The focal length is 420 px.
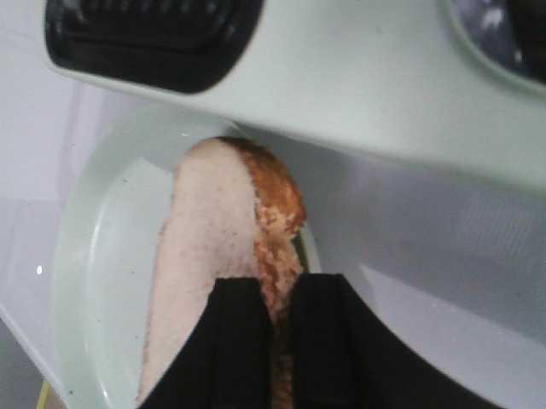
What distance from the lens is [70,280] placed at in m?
0.250

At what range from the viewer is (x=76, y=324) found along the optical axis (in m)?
0.248

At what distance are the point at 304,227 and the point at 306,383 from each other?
0.252 feet

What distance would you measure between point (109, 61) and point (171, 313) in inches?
3.87

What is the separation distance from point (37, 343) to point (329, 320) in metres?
0.284

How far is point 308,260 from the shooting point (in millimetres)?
144

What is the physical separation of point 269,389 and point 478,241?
0.083 metres

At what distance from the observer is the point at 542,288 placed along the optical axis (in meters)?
0.120

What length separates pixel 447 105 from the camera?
0.082 metres

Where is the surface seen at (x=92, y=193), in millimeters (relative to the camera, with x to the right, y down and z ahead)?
(-103, 0, 245)

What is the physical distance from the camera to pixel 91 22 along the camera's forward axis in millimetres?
177

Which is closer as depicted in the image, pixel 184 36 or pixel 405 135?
pixel 405 135

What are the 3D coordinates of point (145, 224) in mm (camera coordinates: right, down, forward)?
(-68, 16, 230)

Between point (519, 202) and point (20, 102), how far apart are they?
0.369 metres

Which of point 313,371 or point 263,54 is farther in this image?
point 263,54

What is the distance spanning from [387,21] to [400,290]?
0.090 metres

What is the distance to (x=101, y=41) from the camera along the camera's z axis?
16.9cm

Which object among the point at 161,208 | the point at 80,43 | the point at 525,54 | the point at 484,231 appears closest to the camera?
the point at 525,54

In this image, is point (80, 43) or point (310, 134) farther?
point (80, 43)

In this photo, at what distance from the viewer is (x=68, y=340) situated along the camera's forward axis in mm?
244

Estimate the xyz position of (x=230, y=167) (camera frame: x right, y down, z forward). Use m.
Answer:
(-0.014, -0.009, 0.143)

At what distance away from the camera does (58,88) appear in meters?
0.313

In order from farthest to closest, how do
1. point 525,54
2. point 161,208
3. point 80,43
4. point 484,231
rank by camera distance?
point 161,208
point 80,43
point 484,231
point 525,54
